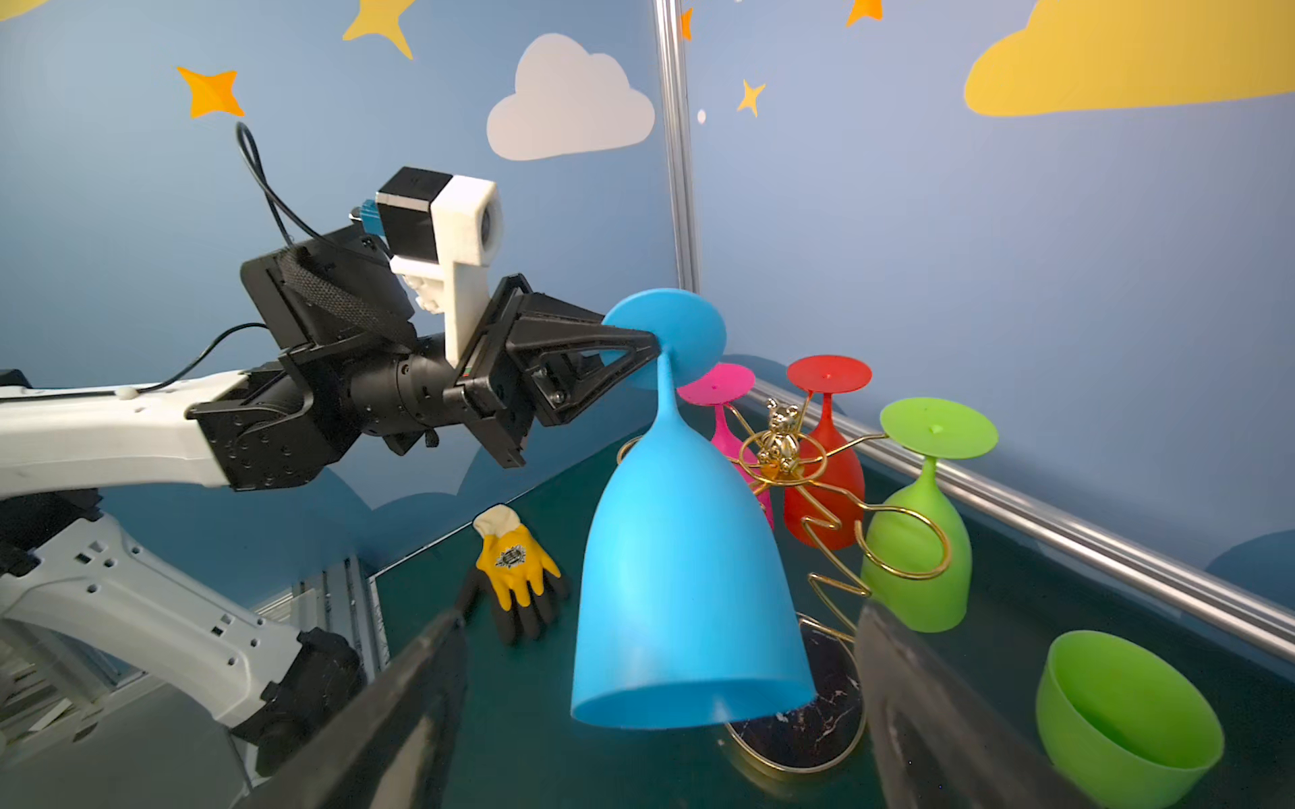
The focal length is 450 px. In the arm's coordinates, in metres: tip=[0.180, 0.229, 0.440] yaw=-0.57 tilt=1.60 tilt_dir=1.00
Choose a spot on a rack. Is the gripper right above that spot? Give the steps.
Rack: pixel (781, 449)
Where the gripper would land: (655, 691)
Offset right in the image ~ 0.091 m
Offset up in the image ~ 0.226 m
Image right, in the arm's axes = (cos(yaw), sin(yaw)) = (cos(-0.57), sin(-0.57)) = (0.842, -0.540)
Image up, in the arm's axes = (-sin(yaw), cos(yaw)) = (0.540, 0.842)
Move = offset right * image right + offset up * image up = 0.091 * (0.842, -0.540) + 0.226 * (0.540, 0.842) = (0.199, 0.141) m
New position = tip + move = (0.180, 0.229) + (0.199, 0.141) = (0.379, 0.370) m
Distance to move = sqrt(0.199**2 + 0.141**2) = 0.244 m
Lined up (within 0.02 m)? 0.244 >= 0.02, so no
